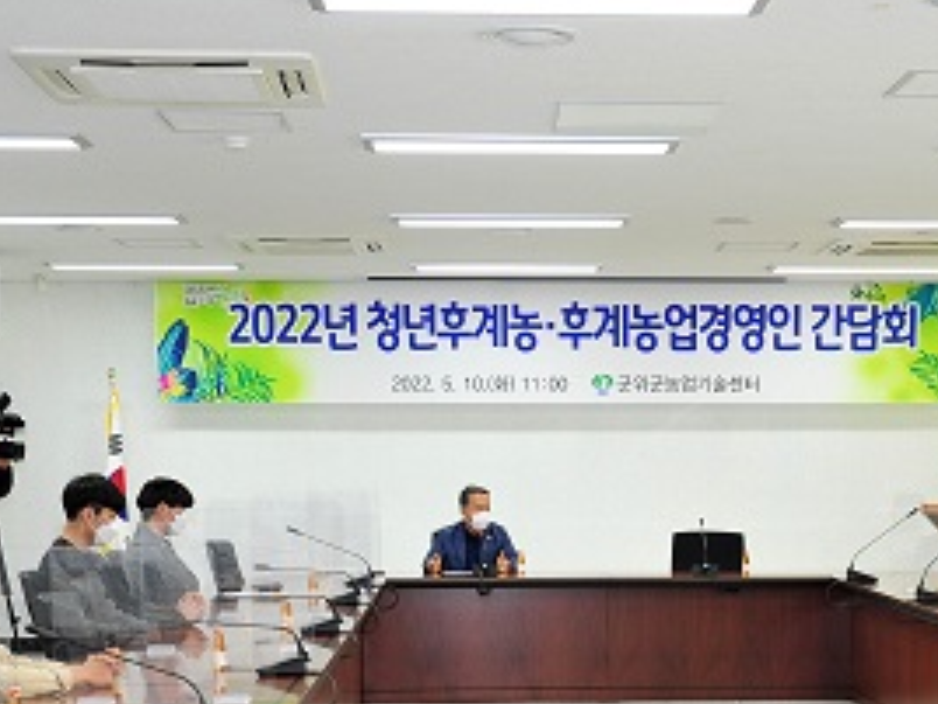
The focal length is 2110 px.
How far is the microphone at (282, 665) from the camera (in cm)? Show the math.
Edge pixels: (221, 625), (315, 672)
Physical size parallel to the image plane ≈ 35.2 cm
Apparent size = √((315 - 221)² + (672 - 625)²) = 105 px
Depth = focal length · physical size / apparent size = 2110 · 35.2 / 105 = 707.4 cm
